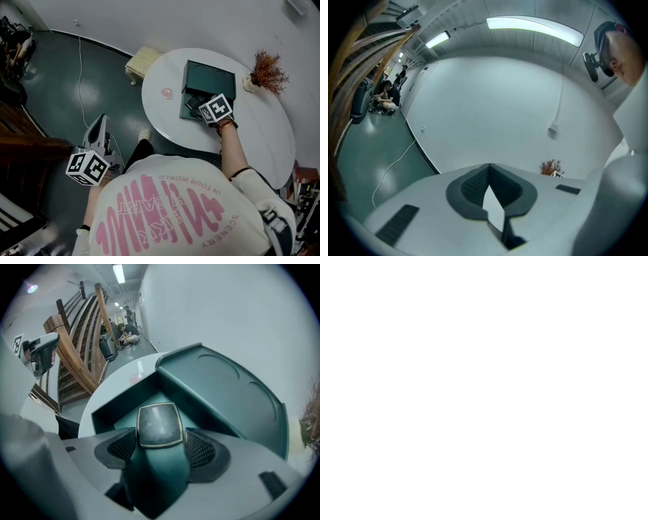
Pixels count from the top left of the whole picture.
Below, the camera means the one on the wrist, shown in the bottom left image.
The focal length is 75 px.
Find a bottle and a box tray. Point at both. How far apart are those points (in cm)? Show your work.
Bottle: pixel (159, 432), depth ≈ 9.6 cm
Box tray: pixel (117, 413), depth ≈ 11.7 cm
Gap across the image ≈ 7.4 cm
Depth gap = 11.7 − 9.6 = 2.1 cm
Total distance = √(gap across the image² + depth gap²) = √(7.4² + 2.1²) = 7.7 cm
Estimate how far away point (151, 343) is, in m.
2.07
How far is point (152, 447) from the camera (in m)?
0.09
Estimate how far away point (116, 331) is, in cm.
224.3
